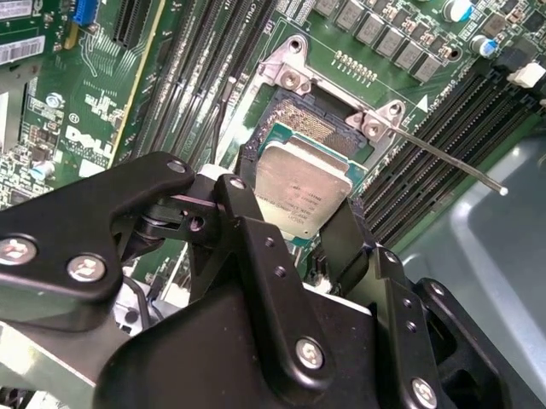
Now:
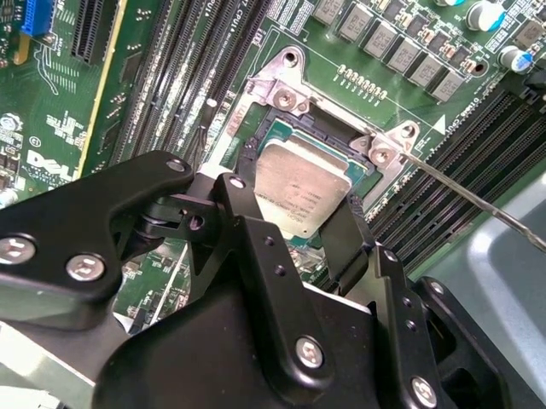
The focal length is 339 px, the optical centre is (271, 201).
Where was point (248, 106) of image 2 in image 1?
[259, 86]
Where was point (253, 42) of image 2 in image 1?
[265, 31]
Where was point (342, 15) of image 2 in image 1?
[339, 9]
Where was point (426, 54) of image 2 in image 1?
[408, 42]
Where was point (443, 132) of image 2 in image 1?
[425, 110]
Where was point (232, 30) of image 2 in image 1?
[247, 21]
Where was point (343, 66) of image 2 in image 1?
[339, 51]
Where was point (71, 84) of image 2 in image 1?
[108, 67]
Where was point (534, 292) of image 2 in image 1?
[503, 247]
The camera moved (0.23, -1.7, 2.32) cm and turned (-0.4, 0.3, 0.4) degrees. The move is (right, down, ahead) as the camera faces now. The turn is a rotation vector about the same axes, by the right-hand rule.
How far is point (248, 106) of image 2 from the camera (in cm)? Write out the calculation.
Same point in image 1: (259, 86)
Lens distortion: small
Corrected for the turn = (259, 86) rotated by (0.4, -0.3, -0.4) degrees = (256, 83)
Shift in y = 83 - 106 = -23 px
Pixels from centre = 83 - 201 = -118 px
Depth = (focal length · move down - pixels from centre · move ahead) / shift = (339 · (-1.7) - (-118) · 2.32) / (-23) = (-576.3 - (-273.76)) / (-23) = -302.54 / (-23) = 13.2 cm
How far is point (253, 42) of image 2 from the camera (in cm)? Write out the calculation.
Same point in image 1: (265, 31)
Lens distortion: small
Corrected for the turn = (265, 31) rotated by (0.4, -0.3, -0.4) degrees = (262, 28)
Shift in y = 28 - 42 = -14 px
Pixels from centre = 28 - 201 = -173 px
Depth = (focal length · move down - pixels from centre · move ahead) / shift = (339 · (-1.7) - (-173) · 2.32) / (-14) = (-576.3 - (-401.36)) / (-14) = -174.94 / (-14) = 12.5 cm
